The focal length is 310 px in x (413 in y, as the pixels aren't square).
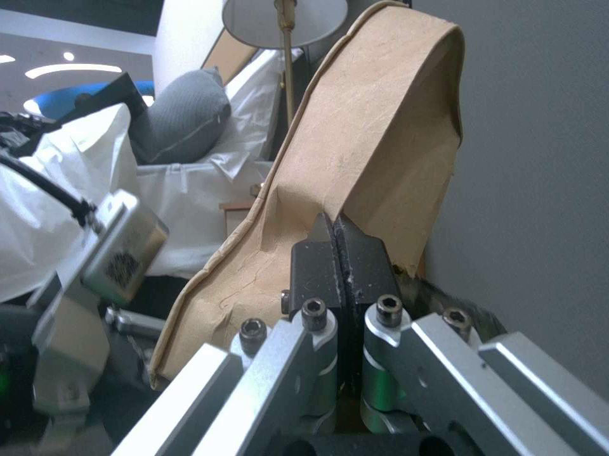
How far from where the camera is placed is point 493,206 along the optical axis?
1.389ft

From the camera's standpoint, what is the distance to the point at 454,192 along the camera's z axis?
0.474 meters

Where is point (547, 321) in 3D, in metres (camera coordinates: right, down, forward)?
(0.316, 0.091, 0.399)

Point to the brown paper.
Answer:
(373, 139)

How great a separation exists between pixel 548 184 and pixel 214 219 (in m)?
0.620

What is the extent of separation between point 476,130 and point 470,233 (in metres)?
0.117

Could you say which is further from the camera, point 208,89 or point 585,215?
point 208,89

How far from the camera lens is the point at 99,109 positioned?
64.4cm

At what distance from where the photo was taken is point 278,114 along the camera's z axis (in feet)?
3.052

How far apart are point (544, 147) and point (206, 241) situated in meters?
0.627

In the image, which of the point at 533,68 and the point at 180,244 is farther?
the point at 180,244

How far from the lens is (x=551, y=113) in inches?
13.39

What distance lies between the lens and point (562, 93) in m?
0.327

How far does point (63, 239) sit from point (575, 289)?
30.26 inches

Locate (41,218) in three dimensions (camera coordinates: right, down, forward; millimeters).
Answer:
(-446, -13, 513)

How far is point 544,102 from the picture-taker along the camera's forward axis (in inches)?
13.49

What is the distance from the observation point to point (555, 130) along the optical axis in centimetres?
34.0
